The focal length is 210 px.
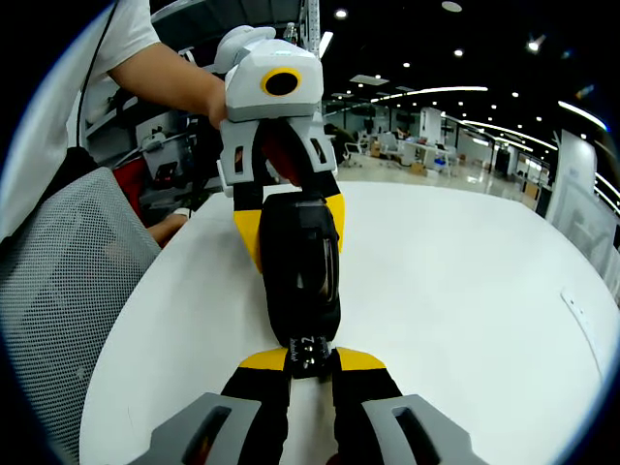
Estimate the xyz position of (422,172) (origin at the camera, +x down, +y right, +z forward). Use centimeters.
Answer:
(-145.5, 221.8, 353.1)

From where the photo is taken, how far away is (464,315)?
0.138 m

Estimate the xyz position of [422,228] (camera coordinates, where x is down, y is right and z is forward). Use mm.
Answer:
(-26, 167, 279)

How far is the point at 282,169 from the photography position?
0.648 feet

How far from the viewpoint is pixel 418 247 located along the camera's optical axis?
9.31 inches

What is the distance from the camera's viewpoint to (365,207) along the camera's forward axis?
0.343m

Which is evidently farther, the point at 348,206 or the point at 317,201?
the point at 348,206

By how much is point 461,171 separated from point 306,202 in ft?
17.442

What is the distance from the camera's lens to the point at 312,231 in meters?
0.121

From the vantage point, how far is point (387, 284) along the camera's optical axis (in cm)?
18.3

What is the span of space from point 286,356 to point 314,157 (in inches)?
5.93

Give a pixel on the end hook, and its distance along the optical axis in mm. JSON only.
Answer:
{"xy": [310, 355], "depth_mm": 115}

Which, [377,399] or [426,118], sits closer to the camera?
[377,399]

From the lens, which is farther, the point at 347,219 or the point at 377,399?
the point at 347,219

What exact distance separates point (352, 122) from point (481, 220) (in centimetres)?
586.7

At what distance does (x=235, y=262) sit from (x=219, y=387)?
14.5cm

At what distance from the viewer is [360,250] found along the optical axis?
23.3 centimetres

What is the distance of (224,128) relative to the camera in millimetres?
148
